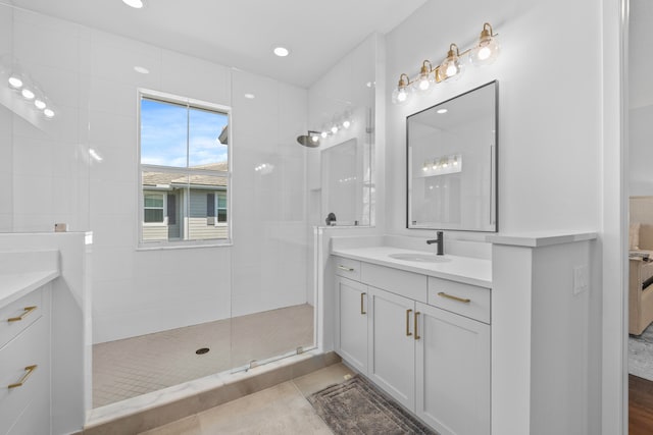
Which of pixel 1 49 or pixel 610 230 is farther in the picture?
pixel 1 49

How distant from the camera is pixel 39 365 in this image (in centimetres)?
130

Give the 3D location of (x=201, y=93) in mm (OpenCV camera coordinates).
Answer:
(-1351, -1345, 2961)

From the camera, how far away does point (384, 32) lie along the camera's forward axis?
256cm

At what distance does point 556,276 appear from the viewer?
1.07m

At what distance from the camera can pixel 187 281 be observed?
285cm

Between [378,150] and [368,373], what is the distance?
1839 mm

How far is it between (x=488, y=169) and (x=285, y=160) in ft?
4.74

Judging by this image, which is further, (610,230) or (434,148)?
(434,148)

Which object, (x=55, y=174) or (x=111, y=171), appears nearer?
(x=55, y=174)

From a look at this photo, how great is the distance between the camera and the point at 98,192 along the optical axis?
2.51 m

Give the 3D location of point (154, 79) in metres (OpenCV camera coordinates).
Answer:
(-1.73, -1.38, 2.75)

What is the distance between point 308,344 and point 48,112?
2482 mm

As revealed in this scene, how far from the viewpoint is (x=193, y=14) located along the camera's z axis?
2.30m

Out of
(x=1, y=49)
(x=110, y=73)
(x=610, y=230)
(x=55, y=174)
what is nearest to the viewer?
(x=610, y=230)

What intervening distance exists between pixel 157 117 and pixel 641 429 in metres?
4.04

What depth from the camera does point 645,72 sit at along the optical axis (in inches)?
47.7

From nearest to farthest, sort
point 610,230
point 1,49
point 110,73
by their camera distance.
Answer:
1. point 610,230
2. point 1,49
3. point 110,73

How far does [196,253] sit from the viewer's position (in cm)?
290

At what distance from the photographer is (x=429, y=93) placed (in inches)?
86.0

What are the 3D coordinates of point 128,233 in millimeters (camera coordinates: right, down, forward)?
(-1917, 158, 2646)

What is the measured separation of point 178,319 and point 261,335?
122 cm

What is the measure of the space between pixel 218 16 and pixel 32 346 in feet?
8.43
